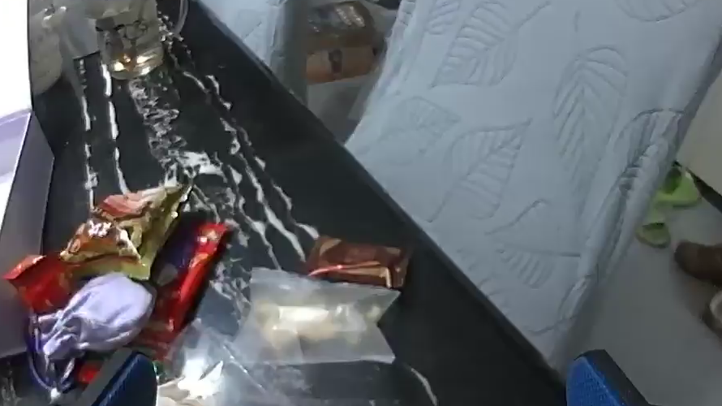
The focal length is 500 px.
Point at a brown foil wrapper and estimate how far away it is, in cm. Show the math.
Location: (338, 260)
Edges: (309, 254), (406, 270)
Span in pixels = √((406 - 309)² + (270 - 254)²) = 98 px
Actual span ≈ 6.2 cm
Distance = focal length × actual span / span in pixels = 500 × 6.2 / 98 = 31.6 cm
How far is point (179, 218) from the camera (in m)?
0.35
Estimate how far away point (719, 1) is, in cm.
30.9
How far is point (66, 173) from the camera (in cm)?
40.7
